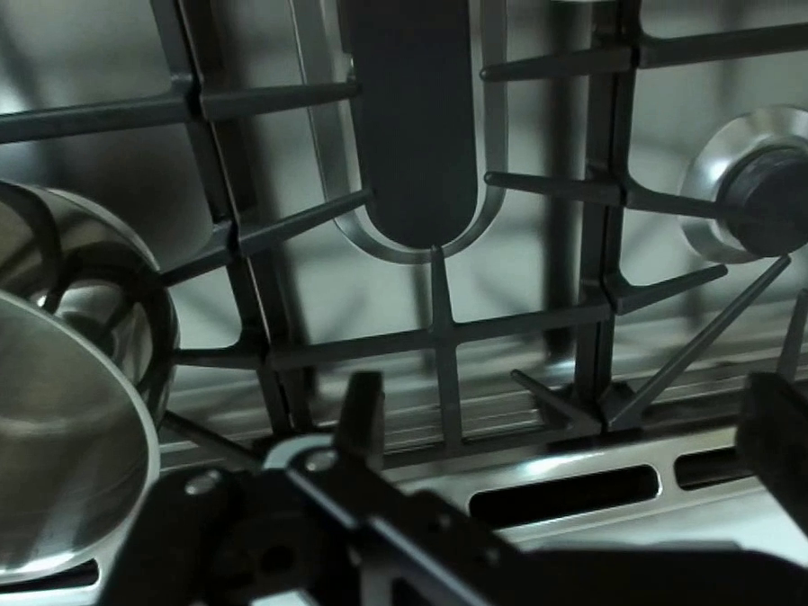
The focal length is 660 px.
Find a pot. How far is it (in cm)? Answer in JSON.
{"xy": [1, 441], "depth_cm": 36.1}
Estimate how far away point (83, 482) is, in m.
0.342
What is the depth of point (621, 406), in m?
0.464
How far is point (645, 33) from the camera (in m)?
0.335
